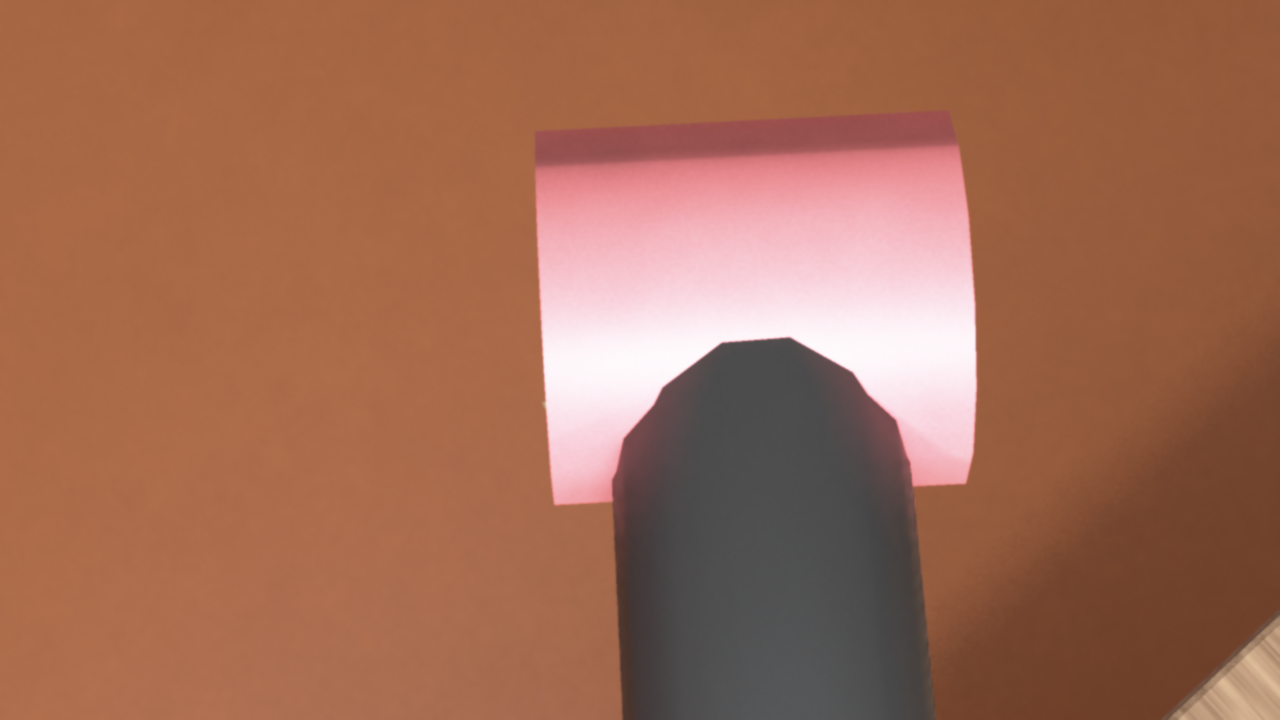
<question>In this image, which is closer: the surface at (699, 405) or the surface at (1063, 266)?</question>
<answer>The surface at (699, 405), it seems.</answer>
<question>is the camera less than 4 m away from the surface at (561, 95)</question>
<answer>yes</answer>
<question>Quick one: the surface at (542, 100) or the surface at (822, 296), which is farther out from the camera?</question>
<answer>The surface at (542, 100) is deeper.</answer>
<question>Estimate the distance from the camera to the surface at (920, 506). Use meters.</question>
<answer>I'd say 1.88 m.</answer>
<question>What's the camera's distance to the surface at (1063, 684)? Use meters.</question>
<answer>About 1.86 m.</answer>
